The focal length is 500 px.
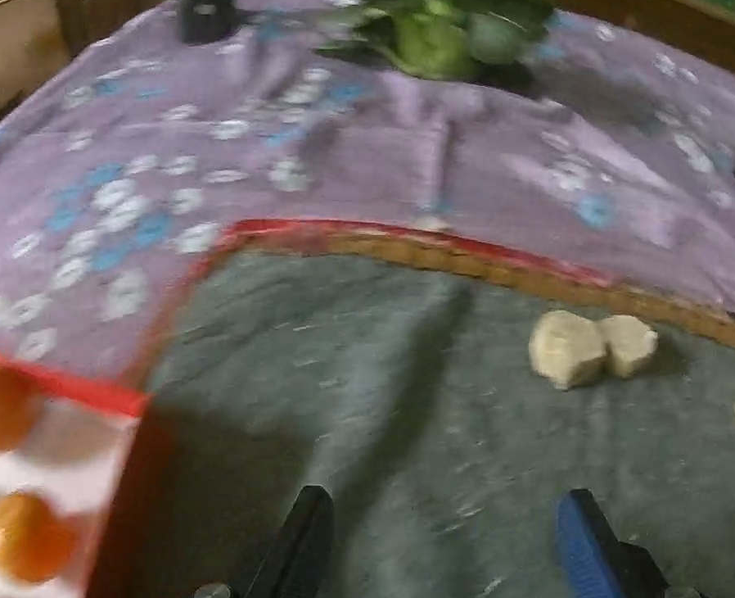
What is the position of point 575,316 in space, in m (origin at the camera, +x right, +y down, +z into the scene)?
(0.085, 0.006, 0.194)

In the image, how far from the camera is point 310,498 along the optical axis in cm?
10.7

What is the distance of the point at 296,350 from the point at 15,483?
0.432 feet

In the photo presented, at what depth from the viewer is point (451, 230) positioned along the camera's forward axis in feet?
0.790

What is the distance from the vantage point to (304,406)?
7.25 inches

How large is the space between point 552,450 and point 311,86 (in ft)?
0.986

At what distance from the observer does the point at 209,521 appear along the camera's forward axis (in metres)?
0.155

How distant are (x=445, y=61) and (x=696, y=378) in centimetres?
26.4

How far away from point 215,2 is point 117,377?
1.214ft

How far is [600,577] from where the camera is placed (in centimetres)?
7.4

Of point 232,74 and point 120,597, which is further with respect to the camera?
point 232,74

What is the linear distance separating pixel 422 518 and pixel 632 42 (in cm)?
57.3

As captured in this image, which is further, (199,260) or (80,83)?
(80,83)

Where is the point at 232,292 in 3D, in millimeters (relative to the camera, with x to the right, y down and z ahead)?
(-59, -4, 213)

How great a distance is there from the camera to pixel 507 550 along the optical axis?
0.495 feet

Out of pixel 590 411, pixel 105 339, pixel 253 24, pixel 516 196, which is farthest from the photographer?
pixel 253 24

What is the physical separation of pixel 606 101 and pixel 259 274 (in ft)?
1.071

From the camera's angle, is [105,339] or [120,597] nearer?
[120,597]

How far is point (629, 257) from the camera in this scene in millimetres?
239

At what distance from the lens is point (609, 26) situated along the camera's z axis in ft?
1.622

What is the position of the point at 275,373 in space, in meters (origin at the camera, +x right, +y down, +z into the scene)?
(-0.036, 0.028, 0.193)

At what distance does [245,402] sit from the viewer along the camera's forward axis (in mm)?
185

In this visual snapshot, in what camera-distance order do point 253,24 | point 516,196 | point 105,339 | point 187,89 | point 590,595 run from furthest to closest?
point 253,24 → point 187,89 → point 516,196 → point 105,339 → point 590,595
